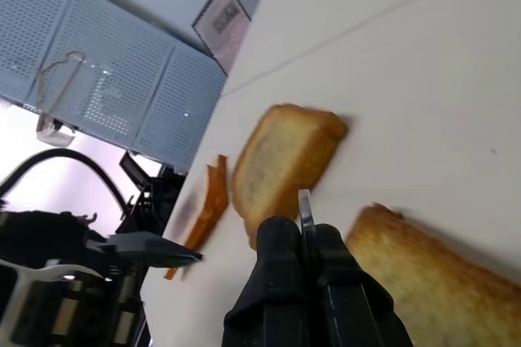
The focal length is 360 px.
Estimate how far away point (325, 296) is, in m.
0.07
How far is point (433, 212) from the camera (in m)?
0.18
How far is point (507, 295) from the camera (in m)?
0.11
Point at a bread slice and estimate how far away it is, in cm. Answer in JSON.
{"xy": [290, 147], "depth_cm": 29.0}
